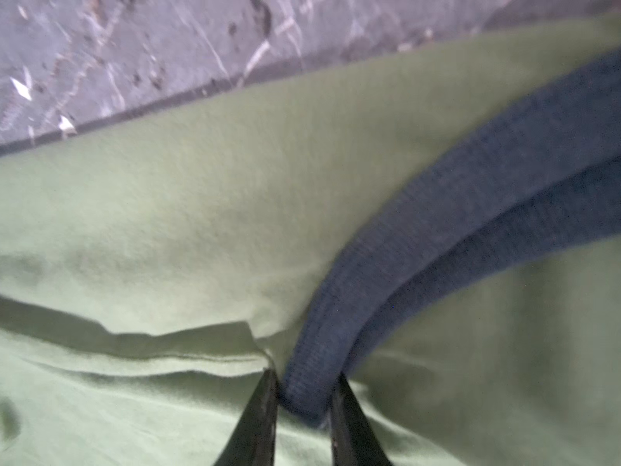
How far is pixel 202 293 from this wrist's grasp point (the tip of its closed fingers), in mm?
47

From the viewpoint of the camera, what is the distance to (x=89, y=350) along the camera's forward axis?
11.5 centimetres

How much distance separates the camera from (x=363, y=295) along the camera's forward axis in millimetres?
78

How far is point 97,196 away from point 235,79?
0.069 metres

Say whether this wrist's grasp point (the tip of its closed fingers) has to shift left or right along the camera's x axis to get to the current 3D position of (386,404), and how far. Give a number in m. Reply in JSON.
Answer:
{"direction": "right", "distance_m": 0.030}

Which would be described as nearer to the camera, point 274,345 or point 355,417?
point 355,417

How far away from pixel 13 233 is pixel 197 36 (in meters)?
0.119

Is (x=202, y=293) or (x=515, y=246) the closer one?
(x=515, y=246)

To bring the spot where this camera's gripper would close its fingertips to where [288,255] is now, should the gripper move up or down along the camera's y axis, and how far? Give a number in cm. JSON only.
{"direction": "up", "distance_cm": 4.4}

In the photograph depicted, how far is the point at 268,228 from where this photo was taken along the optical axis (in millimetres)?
85

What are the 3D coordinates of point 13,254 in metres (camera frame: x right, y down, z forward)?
(-0.136, 0.009, 0.116)

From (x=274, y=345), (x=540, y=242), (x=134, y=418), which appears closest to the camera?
(x=540, y=242)

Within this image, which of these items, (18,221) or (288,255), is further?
(18,221)

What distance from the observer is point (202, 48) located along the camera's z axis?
7.8 centimetres

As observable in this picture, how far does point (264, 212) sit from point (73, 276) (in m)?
0.089

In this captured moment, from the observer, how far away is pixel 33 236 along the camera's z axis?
110 millimetres

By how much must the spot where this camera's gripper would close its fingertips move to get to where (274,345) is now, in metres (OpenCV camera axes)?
(-0.010, -0.012, 0.001)

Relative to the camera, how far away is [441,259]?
0.073 metres

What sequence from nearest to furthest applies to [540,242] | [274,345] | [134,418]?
1. [540,242]
2. [274,345]
3. [134,418]

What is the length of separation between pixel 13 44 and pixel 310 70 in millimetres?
120

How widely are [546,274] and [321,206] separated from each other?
2.44 inches

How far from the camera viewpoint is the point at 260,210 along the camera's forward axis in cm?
8.4

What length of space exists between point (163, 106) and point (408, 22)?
0.078m

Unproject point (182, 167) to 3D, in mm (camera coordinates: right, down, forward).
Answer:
(-43, -21, 87)

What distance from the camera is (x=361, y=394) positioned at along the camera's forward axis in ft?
0.313

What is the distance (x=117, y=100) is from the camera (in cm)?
9.2

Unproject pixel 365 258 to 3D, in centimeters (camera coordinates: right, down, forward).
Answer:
(1.6, 0.7, 7.7)
